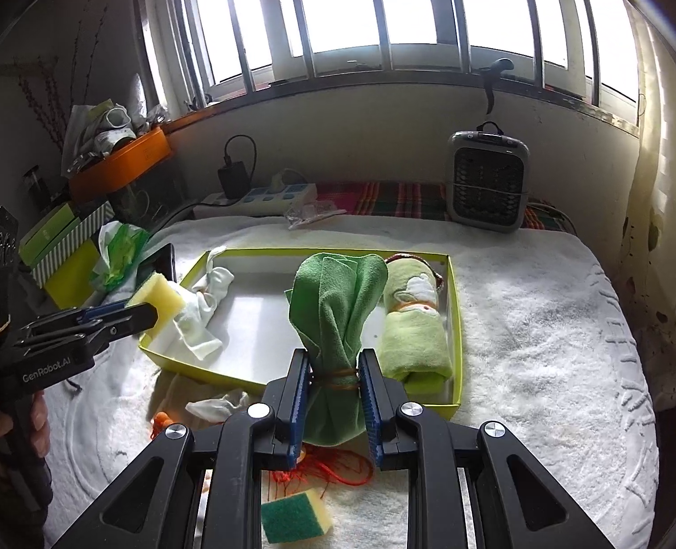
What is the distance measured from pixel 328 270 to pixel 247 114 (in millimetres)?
520

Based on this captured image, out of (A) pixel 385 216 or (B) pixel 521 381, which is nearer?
(B) pixel 521 381

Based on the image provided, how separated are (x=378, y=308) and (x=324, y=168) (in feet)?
1.21

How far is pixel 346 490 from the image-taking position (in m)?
0.14

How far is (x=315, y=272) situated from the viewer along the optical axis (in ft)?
0.39

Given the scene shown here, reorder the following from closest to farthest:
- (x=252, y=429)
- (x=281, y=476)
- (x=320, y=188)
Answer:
(x=252, y=429) → (x=281, y=476) → (x=320, y=188)

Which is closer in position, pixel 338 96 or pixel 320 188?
pixel 338 96

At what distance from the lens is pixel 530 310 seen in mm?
216

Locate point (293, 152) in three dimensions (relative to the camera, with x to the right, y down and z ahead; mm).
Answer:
(-87, -247, 512)

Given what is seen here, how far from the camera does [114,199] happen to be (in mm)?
429

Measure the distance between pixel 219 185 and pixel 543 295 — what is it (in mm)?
668

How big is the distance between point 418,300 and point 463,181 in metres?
0.22

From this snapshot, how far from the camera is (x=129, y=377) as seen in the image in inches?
8.75

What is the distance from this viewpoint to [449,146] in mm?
310

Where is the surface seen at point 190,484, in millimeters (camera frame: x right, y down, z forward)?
(-38, 53, 48)

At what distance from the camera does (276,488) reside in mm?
140

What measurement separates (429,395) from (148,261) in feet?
1.43

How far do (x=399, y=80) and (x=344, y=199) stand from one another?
0.24 m

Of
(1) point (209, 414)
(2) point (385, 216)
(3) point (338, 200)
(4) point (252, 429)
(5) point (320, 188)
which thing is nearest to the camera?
(4) point (252, 429)

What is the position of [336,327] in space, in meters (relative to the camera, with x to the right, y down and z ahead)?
(0.000, 0.021, 0.105)

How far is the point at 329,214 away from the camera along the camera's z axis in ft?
1.27

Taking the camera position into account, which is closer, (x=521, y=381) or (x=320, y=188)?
(x=521, y=381)

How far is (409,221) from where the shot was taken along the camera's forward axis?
37.5cm
